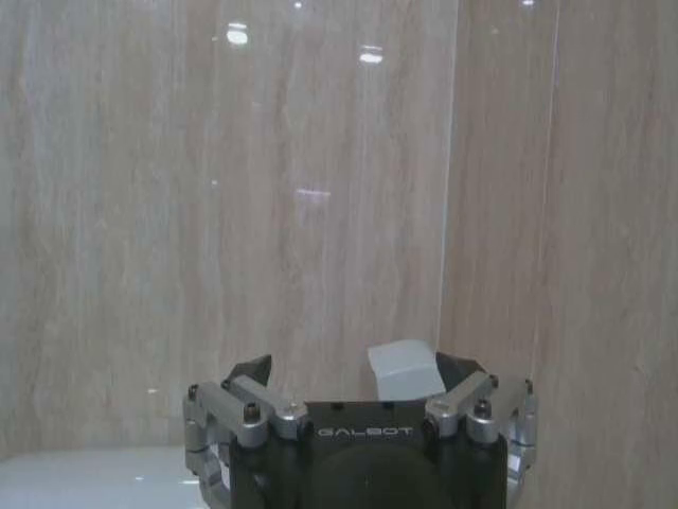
### What depth does the camera see point (x=68, y=485) at? [mm]
427 millimetres

### Say whether point (x=457, y=159) is located less than 1000 millimetres from the camera that shot this.
Yep

### how far away is point (x=140, y=25) from the camera in this shot
[mm]
527 millimetres

### Range to point (x=402, y=41)? [mm]
594 millimetres

### I want to know how far point (x=399, y=29) is from the camera. [mm]
594 millimetres

### How far away from the viewer does point (x=228, y=33) sit? [mm]
543 millimetres

